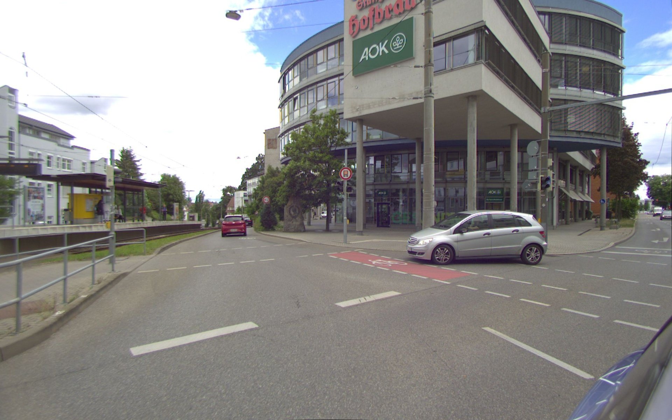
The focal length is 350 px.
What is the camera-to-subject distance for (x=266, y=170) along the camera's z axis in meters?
65.6

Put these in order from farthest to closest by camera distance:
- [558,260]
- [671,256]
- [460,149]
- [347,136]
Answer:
[460,149] → [347,136] → [671,256] → [558,260]

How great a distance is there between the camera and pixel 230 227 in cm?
2343

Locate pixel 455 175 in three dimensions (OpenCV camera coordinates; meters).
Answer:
(10.71, -2.53, 30.13)

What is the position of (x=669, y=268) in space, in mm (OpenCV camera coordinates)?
(8949, 1602, 9196)

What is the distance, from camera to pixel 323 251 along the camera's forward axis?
13145 millimetres

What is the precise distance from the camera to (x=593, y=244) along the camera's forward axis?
51.6 feet

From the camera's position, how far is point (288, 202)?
1030 inches

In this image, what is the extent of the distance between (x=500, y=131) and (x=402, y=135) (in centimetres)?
732

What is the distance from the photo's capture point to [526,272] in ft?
28.7

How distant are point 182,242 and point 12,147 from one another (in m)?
30.0

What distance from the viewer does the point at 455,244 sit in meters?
10.3

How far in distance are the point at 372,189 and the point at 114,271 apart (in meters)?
26.9

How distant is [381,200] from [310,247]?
61.7 feet

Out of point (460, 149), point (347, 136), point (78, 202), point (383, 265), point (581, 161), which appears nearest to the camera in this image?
point (383, 265)

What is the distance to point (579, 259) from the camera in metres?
11.2

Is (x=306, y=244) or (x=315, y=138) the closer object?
(x=306, y=244)

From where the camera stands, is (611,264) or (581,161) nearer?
(611,264)

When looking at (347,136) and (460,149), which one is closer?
(347,136)

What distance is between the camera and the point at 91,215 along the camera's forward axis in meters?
23.1

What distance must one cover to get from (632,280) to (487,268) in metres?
2.96

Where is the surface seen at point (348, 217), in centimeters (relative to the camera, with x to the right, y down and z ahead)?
(178, 116, 3620)

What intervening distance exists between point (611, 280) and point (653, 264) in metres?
4.12
